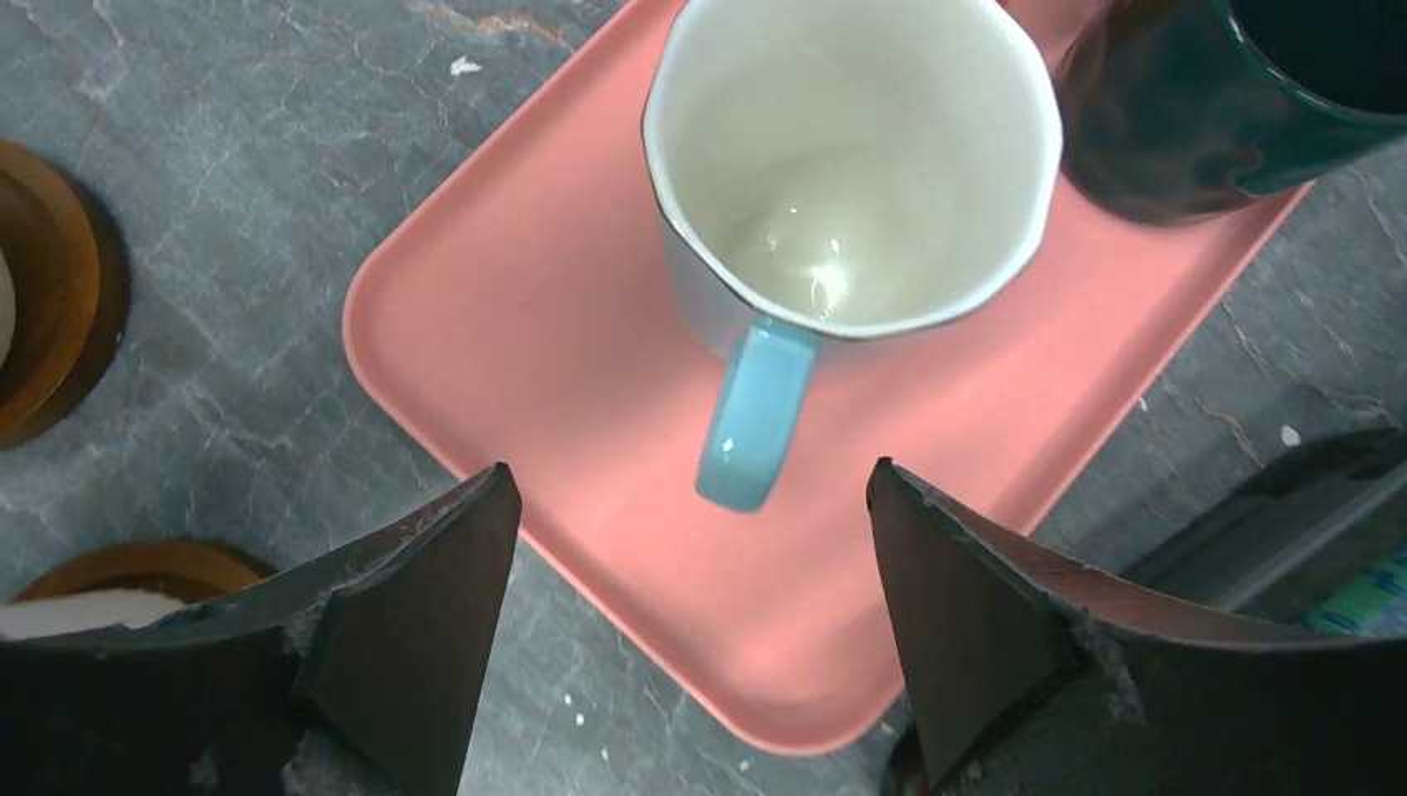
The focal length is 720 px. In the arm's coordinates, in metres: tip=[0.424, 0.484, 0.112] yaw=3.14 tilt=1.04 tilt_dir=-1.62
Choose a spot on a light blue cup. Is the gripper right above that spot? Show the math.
Light blue cup: pixel (851, 131)
Going straight down, the gripper lands at: (692, 480)
Error right in the picture ≈ 0.045 m
Error up in the picture ≈ 0.095 m
Picture right, in the arm's axes = (cos(yaw), sin(yaw)) = (cos(3.14), sin(3.14)) = (-1.000, 0.002)
Picture up, in the arm's axes = (-sin(yaw), cos(yaw)) = (-0.002, -1.000)
Move = error right × picture right + error up × picture up = 0.045 × (-1.000, 0.002) + 0.095 × (-0.002, -1.000) = (-0.045, -0.095) m
Target = tip + move = (0.424, 0.484) + (-0.045, -0.095) = (0.379, 0.389) m
Distance to move = √((-0.045)² + (-0.095)²) = 0.105 m
Lined up (within 0.02 m)? 0.105 ≥ 0.02, so no
